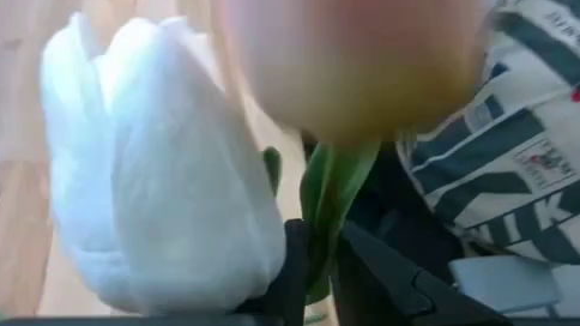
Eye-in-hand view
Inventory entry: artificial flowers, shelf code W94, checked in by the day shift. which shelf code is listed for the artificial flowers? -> The listed shelf code is W94.
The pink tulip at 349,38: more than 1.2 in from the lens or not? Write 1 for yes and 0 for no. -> 1
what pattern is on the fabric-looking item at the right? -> It has wide dark grey-green stripes on an off-white background, with some printed lettering.
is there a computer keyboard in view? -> No, there's no keyboard in view.
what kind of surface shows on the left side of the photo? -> It's a light wood-look surface.
